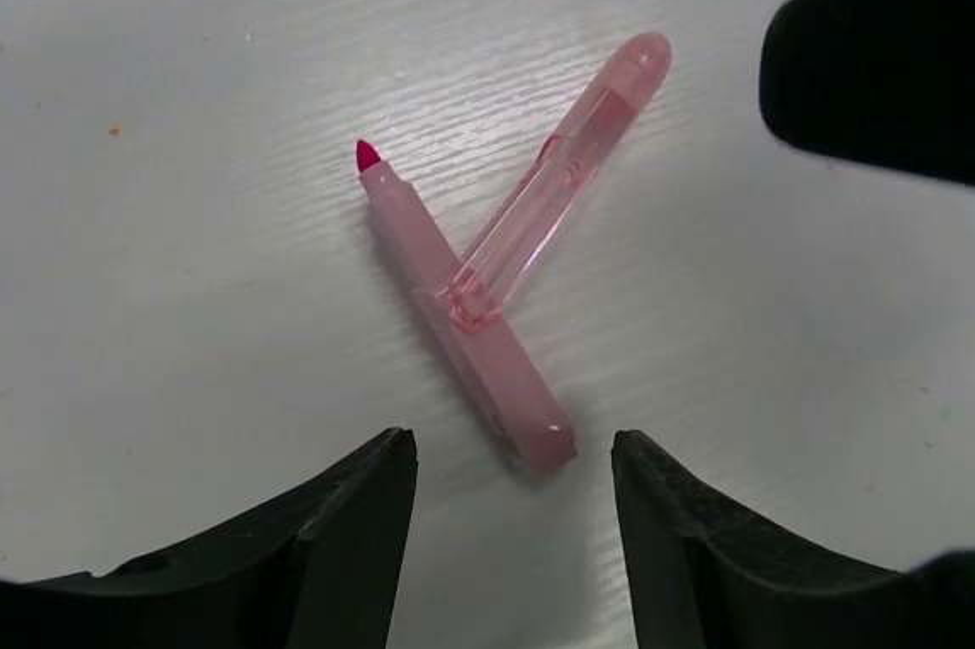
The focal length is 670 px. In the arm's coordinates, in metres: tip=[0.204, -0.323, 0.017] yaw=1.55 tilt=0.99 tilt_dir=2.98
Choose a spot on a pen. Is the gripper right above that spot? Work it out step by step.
Pen: at (498, 372)
Where the gripper would land: (508, 442)
Error right in the picture ≈ -0.004 m
Error up in the picture ≈ 0.014 m
Picture right, in the arm's axes = (cos(yaw), sin(yaw)) = (cos(1.55), sin(1.55)) = (0.021, 1.000)
Picture up, in the arm's axes = (-sin(yaw), cos(yaw)) = (-1.000, 0.021)
Move = error right × picture right + error up × picture up = -0.004 × (0.021, 1.000) + 0.014 × (-1.000, 0.021) = (-0.014, -0.004) m
Target = tip + move = (0.204, -0.323) + (-0.014, -0.004) = (0.190, -0.327) m
Length of the move = √((-0.014)² + (-0.004)²) = 0.015 m
Lined up (within 0.02 m)? 0.015 < 0.02, so yes
